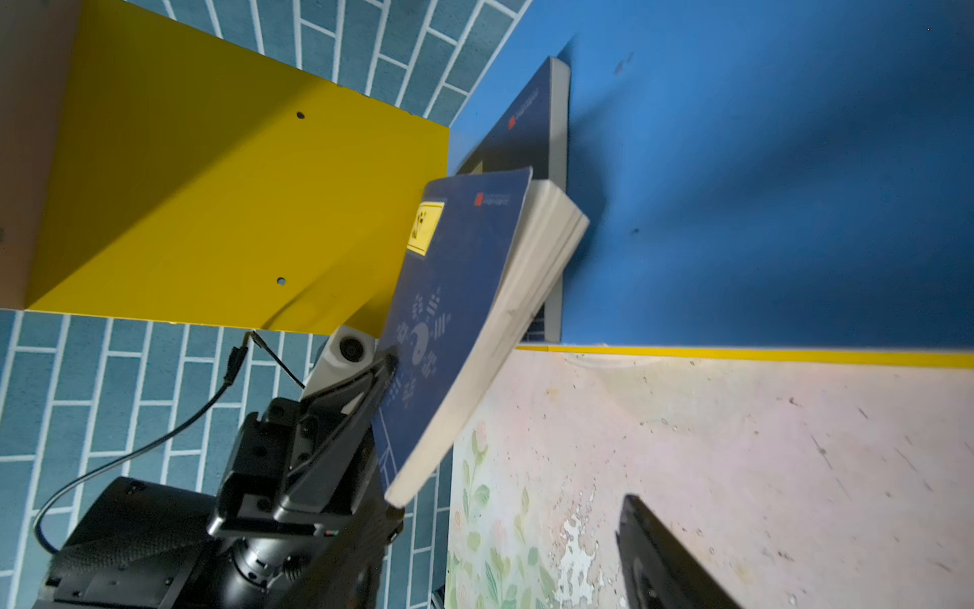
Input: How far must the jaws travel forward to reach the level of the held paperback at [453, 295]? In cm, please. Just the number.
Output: 7.5
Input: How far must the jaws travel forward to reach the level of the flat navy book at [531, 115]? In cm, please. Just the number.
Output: 14.3
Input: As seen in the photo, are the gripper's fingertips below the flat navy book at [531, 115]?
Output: yes
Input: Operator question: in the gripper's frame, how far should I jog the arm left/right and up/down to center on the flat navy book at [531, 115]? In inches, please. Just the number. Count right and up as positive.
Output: 0.8, 3.7
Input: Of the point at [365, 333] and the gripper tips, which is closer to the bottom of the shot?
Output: the gripper tips
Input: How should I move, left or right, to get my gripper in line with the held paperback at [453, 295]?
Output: left
